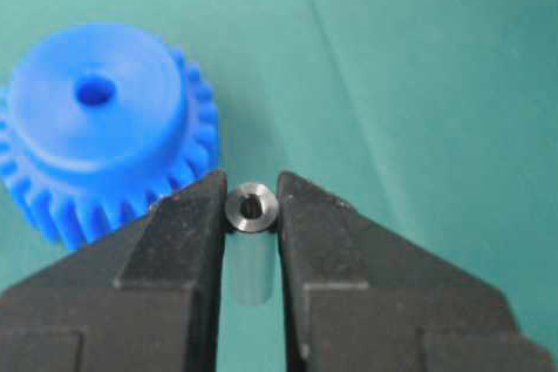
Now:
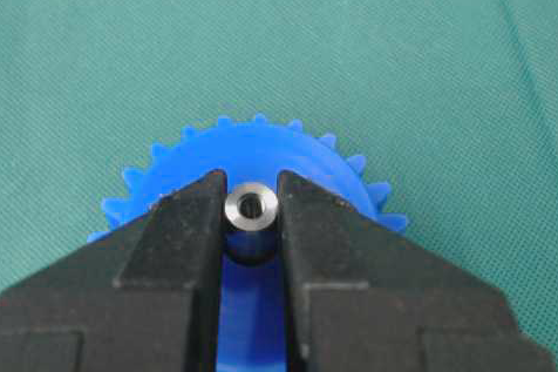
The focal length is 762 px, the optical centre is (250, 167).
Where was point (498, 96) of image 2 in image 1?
[293, 20]
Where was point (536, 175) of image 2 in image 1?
[319, 67]
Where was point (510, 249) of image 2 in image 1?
[300, 115]
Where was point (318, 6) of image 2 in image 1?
out of view
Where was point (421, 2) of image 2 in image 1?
out of view
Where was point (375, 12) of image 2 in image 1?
out of view
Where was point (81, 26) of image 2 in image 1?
out of view
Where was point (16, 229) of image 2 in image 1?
out of view
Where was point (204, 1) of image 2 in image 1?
out of view
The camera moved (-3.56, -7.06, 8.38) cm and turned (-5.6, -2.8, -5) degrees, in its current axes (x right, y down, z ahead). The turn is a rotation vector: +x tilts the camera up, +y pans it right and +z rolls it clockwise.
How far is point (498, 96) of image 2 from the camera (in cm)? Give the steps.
In image 1: (293, 20)
Lens distortion: small
With the camera's turn undone = (293, 20) rotated by (5.6, 2.8, 5) degrees = (348, -54)
Parallax in x = 348 - 498 = -150 px
Pixels from centre = 348 - 250 = 98 px
Depth = (focal length * move right - pixels from centre * move ahead) / parallax = (762 * (-3.56) - 98 * 8.38) / (-150) = (-2712.72 - 821.24) / (-150) = -3533.96 / (-150) = 23.6 cm
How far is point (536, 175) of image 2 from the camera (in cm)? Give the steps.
In image 1: (319, 67)
Lens distortion: small
With the camera's turn undone = (319, 67) rotated by (5.6, 2.8, 5) degrees = (370, -2)
Parallax in y = -2 - 175 = -177 px
Pixels from centre = -2 - 167 = -169 px
Depth = (focal length * move down - pixels from centre * move ahead) / parallax = (762 * (-7.06) - (-169) * 8.38) / (-177) = (-5379.72 - (-1416.22)) / (-177) = -3963.5 / (-177) = 22.4 cm
